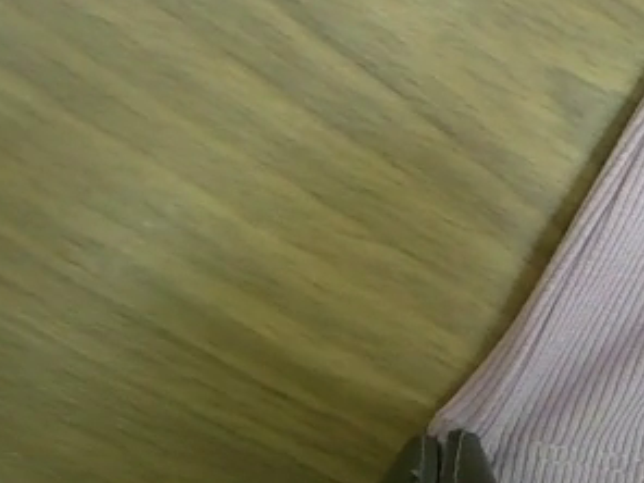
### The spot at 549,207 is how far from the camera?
Roughly 14.4 cm from the viewpoint.

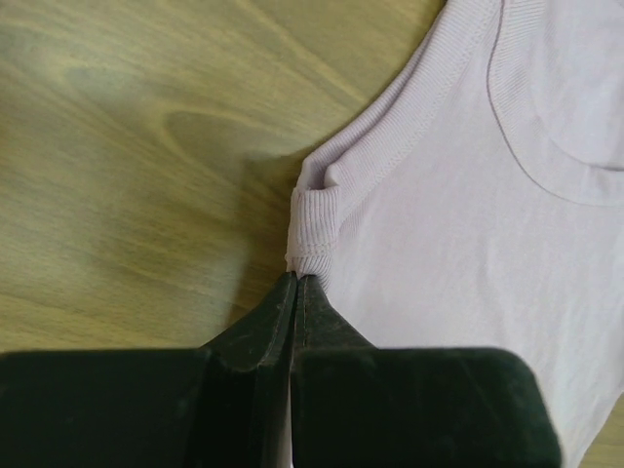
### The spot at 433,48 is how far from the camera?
Roughly 17.9 cm from the viewpoint.

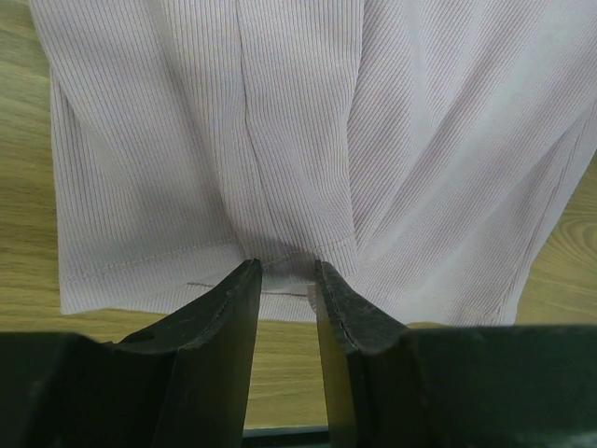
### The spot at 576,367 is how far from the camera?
Roughly 3.2 cm from the viewpoint.

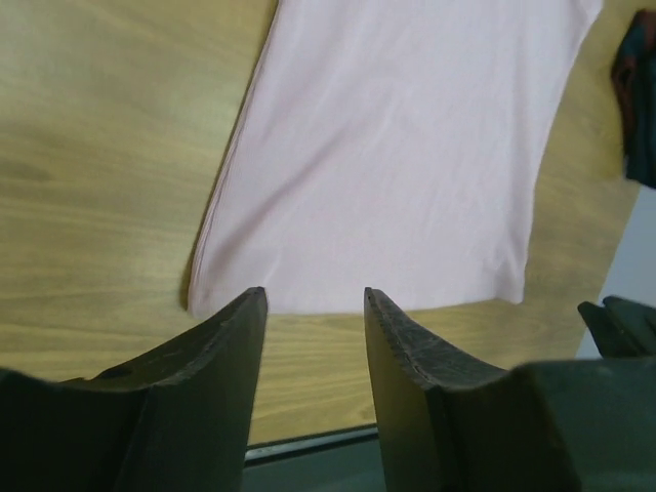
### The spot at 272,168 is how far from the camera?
Roughly 26.7 cm from the viewpoint.

